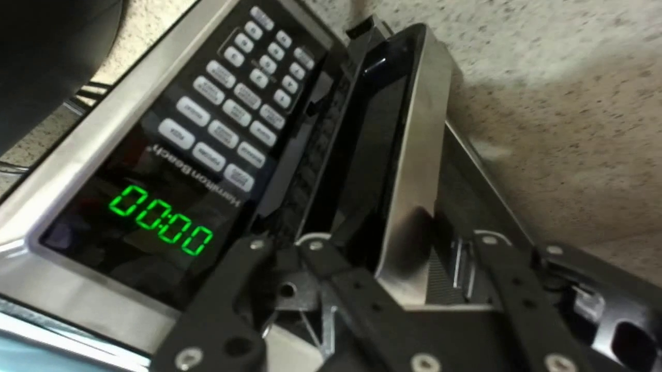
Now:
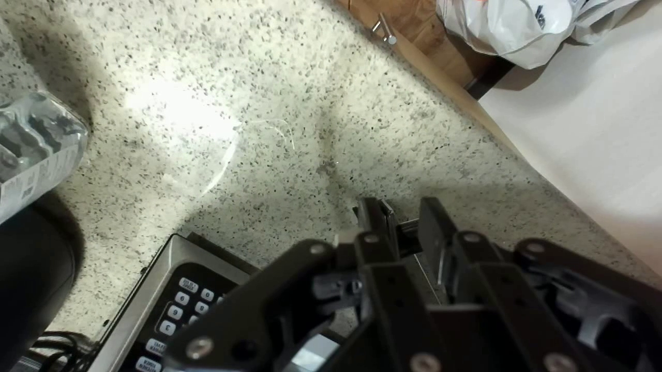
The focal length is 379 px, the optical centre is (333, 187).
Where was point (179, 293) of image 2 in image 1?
[249, 23]
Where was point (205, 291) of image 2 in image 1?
[280, 34]
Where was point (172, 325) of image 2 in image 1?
[240, 57]
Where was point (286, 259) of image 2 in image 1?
on the gripper
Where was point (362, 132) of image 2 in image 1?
out of view
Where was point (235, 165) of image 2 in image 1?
out of view
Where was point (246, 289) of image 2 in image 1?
on the gripper
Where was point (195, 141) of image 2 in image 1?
out of view
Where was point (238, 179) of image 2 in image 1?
out of view
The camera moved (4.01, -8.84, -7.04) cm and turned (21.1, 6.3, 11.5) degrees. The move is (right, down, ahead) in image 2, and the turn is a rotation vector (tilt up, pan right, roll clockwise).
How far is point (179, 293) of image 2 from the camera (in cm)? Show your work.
Same point in image 1: (249, 23)
Lens distortion: small
With the camera's turn undone = (249, 23) rotated by (-21.1, -6.3, -11.5) degrees = (196, 191)
Parallax in y = 191 − 293 = -102 px
Pixels from centre = 191 − 187 = 4 px
Depth = (focal length × move down − pixels from centre × move ahead) ÷ parallax = (379 × (-8.84) − 4 × (-7.04)) ÷ (-102) = (-3350.36 − (-28.16)) ÷ (-102) = -3322.2 ÷ (-102) = 32.6 cm
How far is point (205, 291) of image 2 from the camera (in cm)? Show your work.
Same point in image 1: (280, 34)
Lens distortion: small
With the camera's turn undone = (280, 34) rotated by (-21.1, -6.3, -11.5) degrees = (227, 195)
Parallax in y = 195 − 291 = -96 px
Pixels from centre = 195 − 187 = 8 px
Depth = (focal length × move down − pixels from centre × move ahead) ÷ parallax = (379 × (-8.84) − 8 × (-7.04)) ÷ (-96) = (-3350.36 − (-56.32)) ÷ (-96) = -3294.04 ÷ (-96) = 34.3 cm
